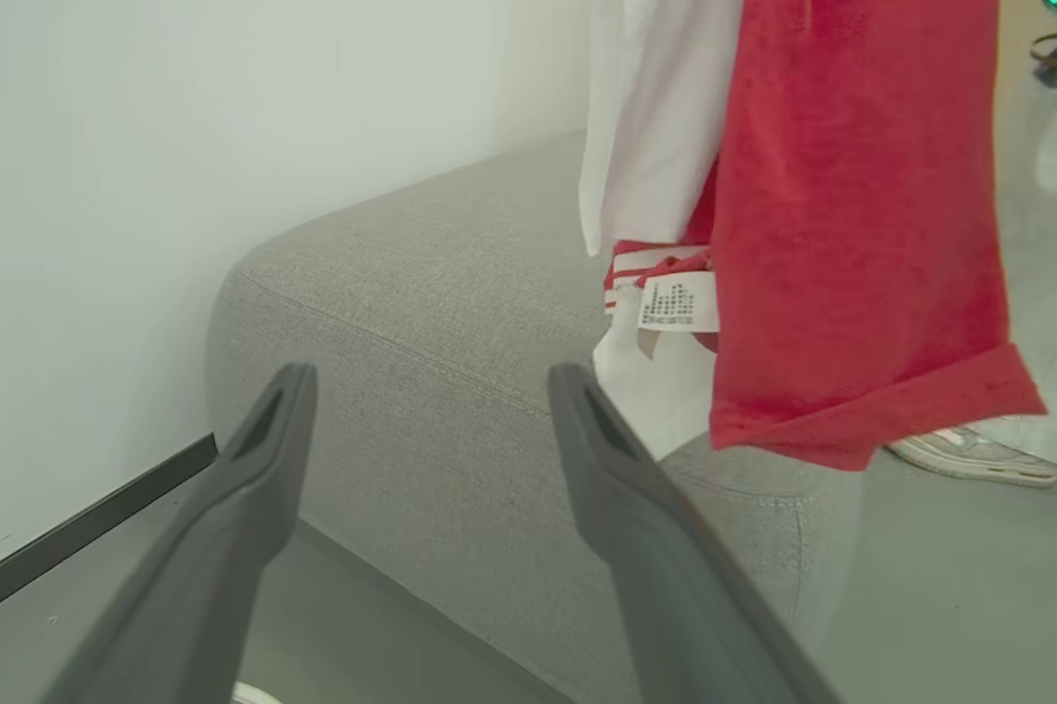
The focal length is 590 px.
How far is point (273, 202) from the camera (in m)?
0.694
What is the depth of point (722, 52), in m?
0.216
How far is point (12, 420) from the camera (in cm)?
52.4
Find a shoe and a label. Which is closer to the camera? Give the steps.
Shoe: at (958, 454), depth: about 80.2 cm
Label: at (681, 292), depth: about 24.7 cm
Compare the depths: 24.7 < 80.2
Closer: label
